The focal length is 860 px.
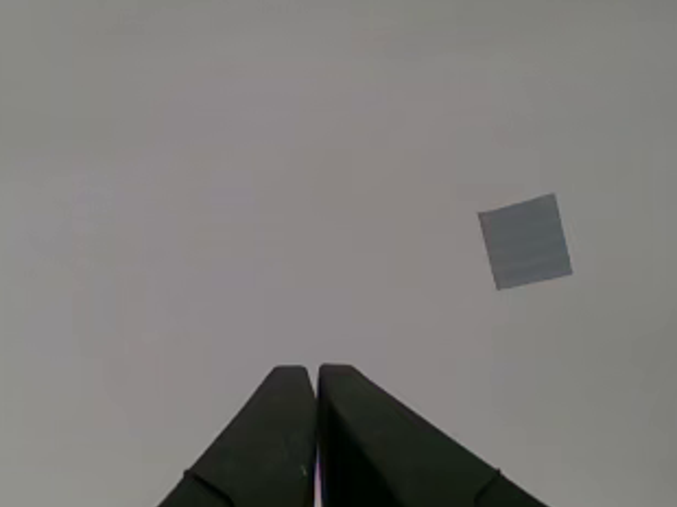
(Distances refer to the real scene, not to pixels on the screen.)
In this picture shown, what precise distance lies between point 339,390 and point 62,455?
0.541 feet

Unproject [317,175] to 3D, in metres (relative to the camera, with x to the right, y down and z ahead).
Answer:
(-0.007, -0.022, 0.249)

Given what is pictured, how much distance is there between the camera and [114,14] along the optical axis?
24.5 centimetres

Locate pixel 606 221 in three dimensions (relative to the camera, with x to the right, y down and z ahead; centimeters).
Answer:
(7.6, -0.9, 25.6)

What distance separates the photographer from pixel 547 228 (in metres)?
0.254

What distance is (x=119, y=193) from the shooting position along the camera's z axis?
0.795 ft

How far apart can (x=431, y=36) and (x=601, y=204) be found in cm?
6.9

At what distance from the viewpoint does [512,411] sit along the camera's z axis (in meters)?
0.250

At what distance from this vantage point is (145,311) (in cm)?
24.1

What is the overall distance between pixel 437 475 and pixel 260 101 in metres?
0.187

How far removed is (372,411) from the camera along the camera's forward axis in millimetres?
89

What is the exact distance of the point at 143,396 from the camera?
23.9 centimetres

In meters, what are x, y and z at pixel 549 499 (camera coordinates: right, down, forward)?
(0.059, 0.070, 0.250)

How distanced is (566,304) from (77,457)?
14.6 cm

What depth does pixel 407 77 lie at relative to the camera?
253 mm

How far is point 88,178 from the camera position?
0.792 ft

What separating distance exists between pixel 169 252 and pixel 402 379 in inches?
2.98

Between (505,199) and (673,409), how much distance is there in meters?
0.076
